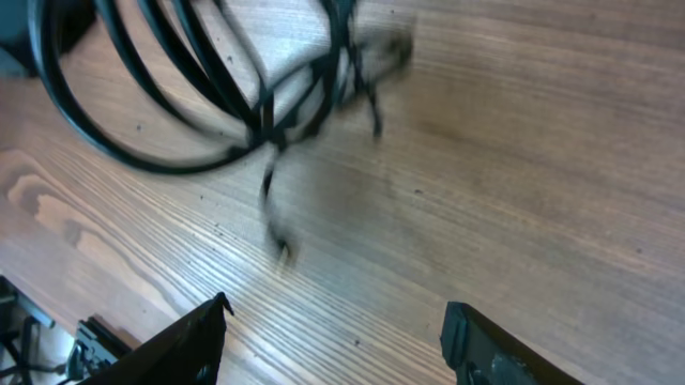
Weighing the spot at pixel (32, 345) against the spot at pixel (283, 200) for camera distance, the nearer is the spot at pixel (283, 200).
From the camera's viewpoint, the closer of the spot at pixel (272, 294) and the spot at pixel (461, 190) is the spot at pixel (461, 190).
From the viewpoint of this photo, the spot at pixel (336, 294) is 34.9 cm away.
Looking through the camera, the spot at pixel (515, 273) is about 28.1 cm away.
The camera is separated from the spot at pixel (99, 198) by 50.7 cm.
